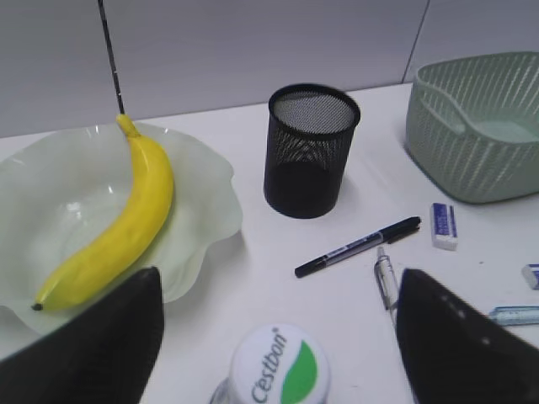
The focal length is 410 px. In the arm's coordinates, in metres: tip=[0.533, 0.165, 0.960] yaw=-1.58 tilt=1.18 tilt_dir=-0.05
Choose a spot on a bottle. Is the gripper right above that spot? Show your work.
Bottle: pixel (280, 366)
Where the gripper would land: (271, 343)
Gap right in the picture ≈ 0.003 m
Gap up in the picture ≈ -0.008 m
Picture right, in the arm's axes = (cos(yaw), sin(yaw)) = (cos(-1.58), sin(-1.58)) = (-0.009, -1.000)
Picture up, in the arm's axes = (-sin(yaw), cos(yaw)) = (1.000, -0.009)
Move = gap right × picture right + gap up × picture up = 0.003 × (-0.009, -1.000) + (-0.008) × (1.000, -0.009) = (-0.008, -0.003) m
Goal = tip + move = (0.533, 0.165) + (-0.008, -0.003) = (0.525, 0.162) m
Length of the move = √((-0.008)² + (-0.003)²) = 0.009 m
Lined up (within 0.02 m)? 0.009 < 0.02, so yes
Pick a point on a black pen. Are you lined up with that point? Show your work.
Black pen: pixel (396, 231)
Where the gripper would land: (271, 343)
Gap right in the picture ≈ 0.136 m
Gap up in the picture ≈ 0.195 m
Picture right, in the arm's axes = (cos(yaw), sin(yaw)) = (cos(-1.58), sin(-1.58)) = (-0.009, -1.000)
Picture up, in the arm's axes = (-sin(yaw), cos(yaw)) = (1.000, -0.009)
Move = gap right × picture right + gap up × picture up = 0.136 × (-0.009, -1.000) + 0.195 × (1.000, -0.009) = (0.194, -0.138) m
Goal = tip + move = (0.533, 0.165) + (0.194, -0.138) = (0.727, 0.027) m
Length of the move = √(0.194² + (-0.138)²) = 0.238 m
Lined up (within 0.02 m)? 0.238 ≥ 0.02, so no
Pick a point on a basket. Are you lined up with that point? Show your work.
Basket: pixel (451, 107)
Where the gripper would land: (271, 343)
Gap right in the picture ≈ 0.175 m
Gap up in the picture ≈ 0.273 m
Picture right, in the arm's axes = (cos(yaw), sin(yaw)) = (cos(-1.58), sin(-1.58)) = (-0.009, -1.000)
Picture up, in the arm's axes = (-sin(yaw), cos(yaw)) = (1.000, -0.009)
Move = gap right × picture right + gap up × picture up = 0.175 × (-0.009, -1.000) + 0.273 × (1.000, -0.009) = (0.271, -0.177) m
Goal = tip + move = (0.533, 0.165) + (0.271, -0.177) = (0.804, -0.012) m
Length of the move = √(0.271² + (-0.177)²) = 0.324 m
Lined up (within 0.02 m)? 0.324 ≥ 0.02, so no
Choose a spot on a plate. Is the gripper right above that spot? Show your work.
Plate: pixel (66, 184)
Where the gripper would land: (271, 343)
Gap right in the picture ≈ -0.177 m
Gap up in the picture ≈ 0.219 m
Picture right, in the arm's axes = (cos(yaw), sin(yaw)) = (cos(-1.58), sin(-1.58)) = (-0.009, -1.000)
Picture up, in the arm's axes = (-sin(yaw), cos(yaw)) = (1.000, -0.009)
Move = gap right × picture right + gap up × picture up = -0.177 × (-0.009, -1.000) + 0.219 × (1.000, -0.009) = (0.221, 0.175) m
Goal = tip + move = (0.533, 0.165) + (0.221, 0.175) = (0.754, 0.340) m
Length of the move = √(0.221² + 0.175²) = 0.282 m
Lined up (within 0.02 m)? 0.282 ≥ 0.02, so no
